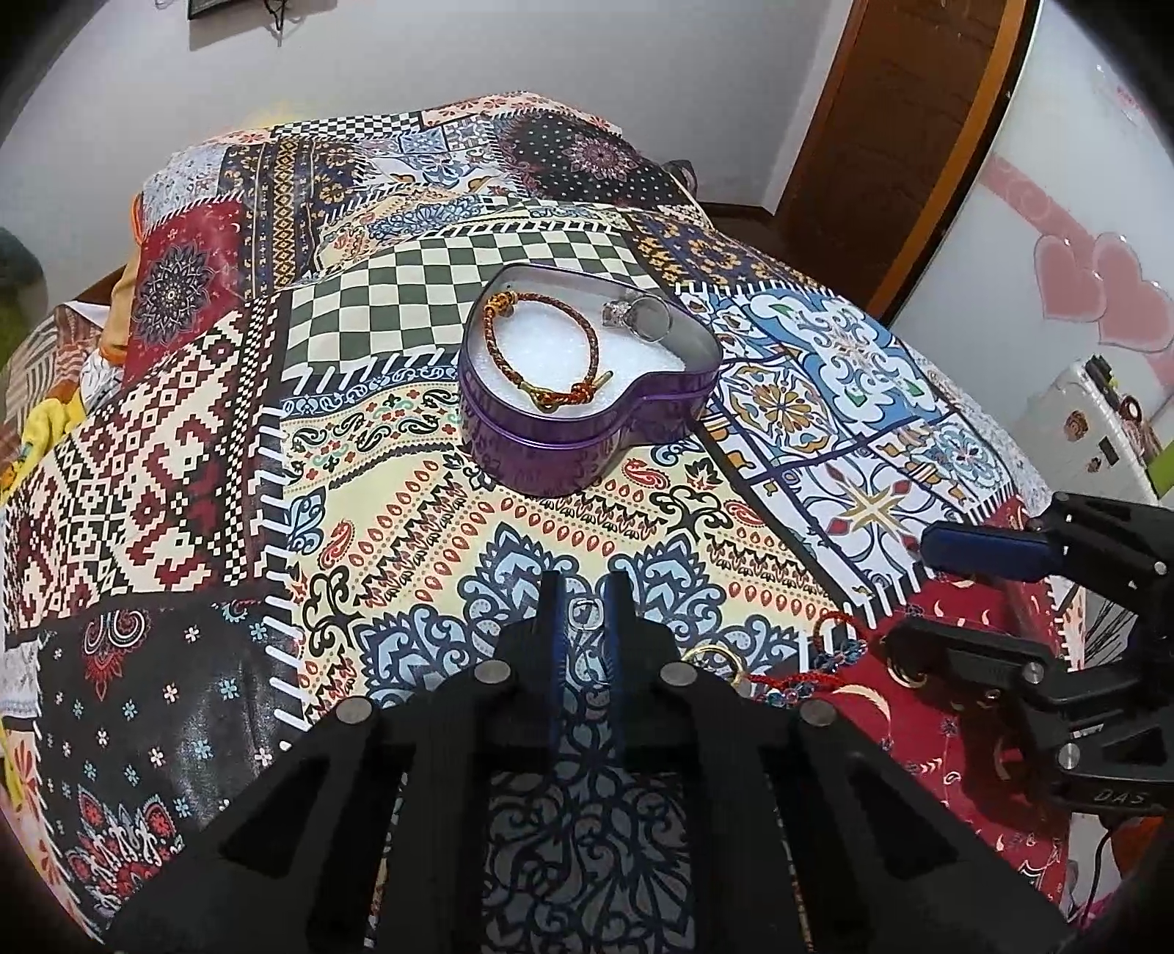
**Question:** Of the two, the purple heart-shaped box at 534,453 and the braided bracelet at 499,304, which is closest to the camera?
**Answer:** The purple heart-shaped box is closer to the camera.

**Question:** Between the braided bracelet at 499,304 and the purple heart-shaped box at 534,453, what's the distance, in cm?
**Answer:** That's roughly 7.3 cm.

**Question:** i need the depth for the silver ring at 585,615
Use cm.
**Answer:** Around 12.1 cm.

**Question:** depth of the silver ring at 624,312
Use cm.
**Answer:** Roughly 18.4 cm from the viewpoint.

